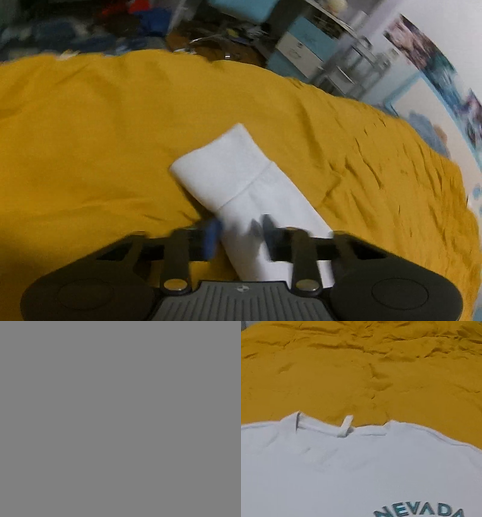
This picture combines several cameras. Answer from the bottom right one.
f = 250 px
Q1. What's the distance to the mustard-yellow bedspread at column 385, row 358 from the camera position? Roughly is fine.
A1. 30 inches

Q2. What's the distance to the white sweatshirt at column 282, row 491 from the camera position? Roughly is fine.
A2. 10 inches

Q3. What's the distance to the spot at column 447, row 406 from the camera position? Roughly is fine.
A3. 19 inches

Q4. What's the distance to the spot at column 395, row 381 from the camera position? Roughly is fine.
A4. 23 inches

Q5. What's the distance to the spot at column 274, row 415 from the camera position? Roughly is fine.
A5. 17 inches

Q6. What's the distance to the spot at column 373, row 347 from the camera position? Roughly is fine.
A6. 38 inches

